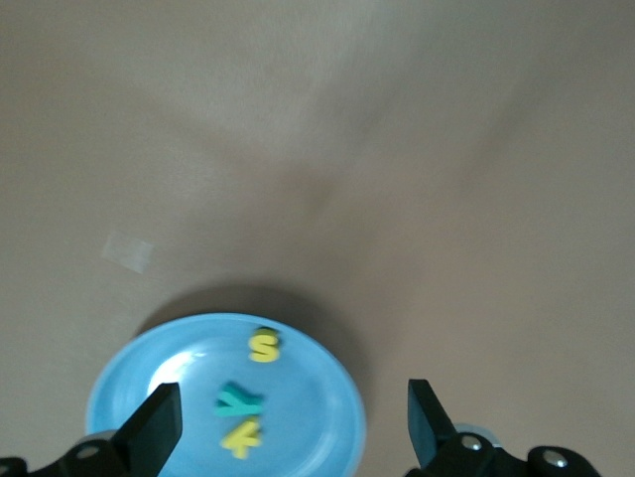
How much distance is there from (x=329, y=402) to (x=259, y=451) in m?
0.073

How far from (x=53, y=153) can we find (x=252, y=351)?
0.615 ft

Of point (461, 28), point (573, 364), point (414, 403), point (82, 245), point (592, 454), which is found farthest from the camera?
point (592, 454)

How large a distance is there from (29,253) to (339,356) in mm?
232

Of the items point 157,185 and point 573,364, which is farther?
point 573,364

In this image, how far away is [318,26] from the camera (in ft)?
0.767

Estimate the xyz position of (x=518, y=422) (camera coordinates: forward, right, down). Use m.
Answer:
(0.323, 0.168, 0.153)

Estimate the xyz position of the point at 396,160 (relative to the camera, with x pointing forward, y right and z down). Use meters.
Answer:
(0.258, 0.051, -0.055)

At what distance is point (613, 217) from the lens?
0.278 meters

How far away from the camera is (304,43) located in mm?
236

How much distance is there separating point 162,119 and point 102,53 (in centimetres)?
5.0

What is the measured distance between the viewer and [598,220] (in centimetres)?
27.8

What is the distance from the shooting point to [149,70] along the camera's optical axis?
0.771ft

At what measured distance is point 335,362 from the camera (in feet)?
0.880

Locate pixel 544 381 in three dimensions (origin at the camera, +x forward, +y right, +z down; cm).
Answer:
(31.3, 18.4, 11.4)

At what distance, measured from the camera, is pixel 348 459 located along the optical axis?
0.295m

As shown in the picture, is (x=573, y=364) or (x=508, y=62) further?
(x=573, y=364)

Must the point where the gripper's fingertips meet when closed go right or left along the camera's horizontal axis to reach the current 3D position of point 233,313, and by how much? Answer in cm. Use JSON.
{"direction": "left", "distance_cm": 4.8}

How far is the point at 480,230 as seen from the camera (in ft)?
0.901

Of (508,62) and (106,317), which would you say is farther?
(106,317)

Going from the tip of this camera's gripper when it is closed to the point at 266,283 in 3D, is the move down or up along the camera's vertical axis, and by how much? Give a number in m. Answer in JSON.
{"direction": "up", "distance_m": 0.033}

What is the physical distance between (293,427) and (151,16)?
302mm

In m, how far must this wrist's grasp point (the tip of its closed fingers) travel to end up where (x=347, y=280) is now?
0.124

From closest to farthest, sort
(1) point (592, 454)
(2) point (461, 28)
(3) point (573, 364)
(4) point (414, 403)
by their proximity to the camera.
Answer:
1. (4) point (414, 403)
2. (2) point (461, 28)
3. (3) point (573, 364)
4. (1) point (592, 454)

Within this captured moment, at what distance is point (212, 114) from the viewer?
0.244 m

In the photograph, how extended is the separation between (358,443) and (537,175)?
0.234 metres

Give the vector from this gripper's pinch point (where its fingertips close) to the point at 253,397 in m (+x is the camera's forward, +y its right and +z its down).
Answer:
(0.130, -0.041, 0.057)
